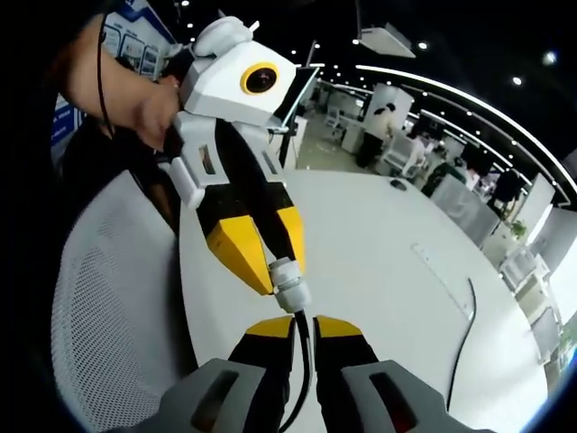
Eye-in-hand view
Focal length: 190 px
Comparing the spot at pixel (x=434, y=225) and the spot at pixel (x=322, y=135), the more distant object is the spot at pixel (x=322, y=135).
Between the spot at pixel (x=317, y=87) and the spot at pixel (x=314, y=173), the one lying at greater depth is the spot at pixel (x=317, y=87).
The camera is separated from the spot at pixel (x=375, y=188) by 77 cm.
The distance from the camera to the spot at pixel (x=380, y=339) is 26 cm.
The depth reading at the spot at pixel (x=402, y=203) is 74 cm.
